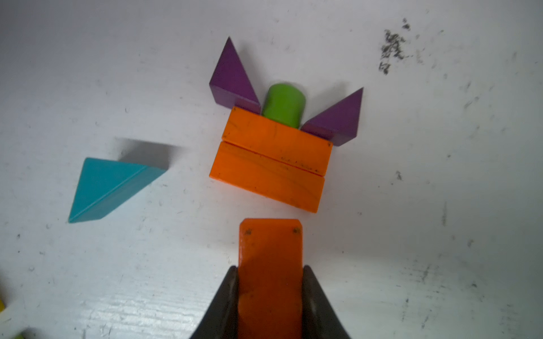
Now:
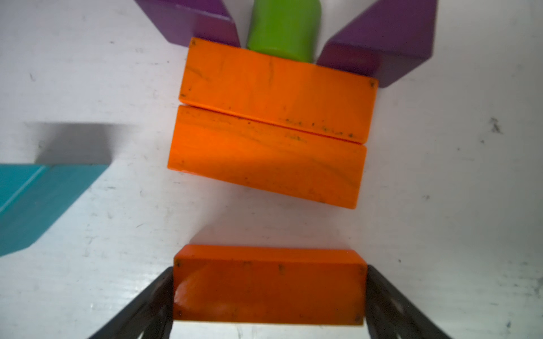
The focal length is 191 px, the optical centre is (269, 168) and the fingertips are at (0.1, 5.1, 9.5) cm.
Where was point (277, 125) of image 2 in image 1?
[276, 159]
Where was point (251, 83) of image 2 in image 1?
[264, 135]
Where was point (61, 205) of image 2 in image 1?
[133, 192]
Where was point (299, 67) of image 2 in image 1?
[290, 130]
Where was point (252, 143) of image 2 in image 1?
[260, 168]
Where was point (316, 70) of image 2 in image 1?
[299, 133]
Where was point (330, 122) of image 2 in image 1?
[305, 162]
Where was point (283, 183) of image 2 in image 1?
[276, 193]
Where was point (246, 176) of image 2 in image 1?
[255, 186]
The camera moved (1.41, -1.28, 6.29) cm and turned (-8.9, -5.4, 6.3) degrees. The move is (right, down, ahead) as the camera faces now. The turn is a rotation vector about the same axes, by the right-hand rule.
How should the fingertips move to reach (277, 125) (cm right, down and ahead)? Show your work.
Same point in image 1: (276, 159)
Lens distortion: small
Corrected for the turn = (276, 159) rotated by (8.9, 5.4, -6.3) degrees = (292, 127)
Shift in x = 292 − 277 = 15 px
Pixels from centre = 292 − 269 = 23 px
Depth = (focal length × move right − pixels from centre × move ahead) ÷ shift = (191 × 1.41 − 23 × 6.29) ÷ 15 = (269.31 − 144.67) ÷ 15 = 124.64 ÷ 15 = 8.3 cm
Right of the camera ≈ 0.3 cm
Down from the camera ≈ -1.7 cm
From the fingertips = (right, down, depth) − fingertips = (0.3, -1.7, 8.3) − (0.1, 5.1, 9.5) = (0.2, -6.8, -1.2) cm
Between the fingers? no
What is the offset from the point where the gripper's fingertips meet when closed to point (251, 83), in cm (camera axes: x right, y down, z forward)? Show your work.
Same point in image 1: (264, 135)
Lens distortion: small
Corrected for the turn = (264, 135) rotated by (8.9, 5.4, -6.3) degrees = (277, 103)
Shift in x = 277 − 251 = 26 px
Pixels from centre = 277 − 269 = 8 px
Depth = (focal length × move right − pixels from centre × move ahead) ÷ shift = (191 × 1.41 − 8 × 6.29) ÷ 26 = (269.31 − 50.32) ÷ 26 = 218.99 ÷ 26 = 8.4 cm
Right of the camera ≈ -0.8 cm
Down from the camera ≈ -3.5 cm
From the fingertips = (right, down, depth) − fingertips = (-0.8, -3.5, 8.4) − (0.1, 5.1, 9.5) = (-0.9, -8.6, -1.1) cm
Between the fingers? no
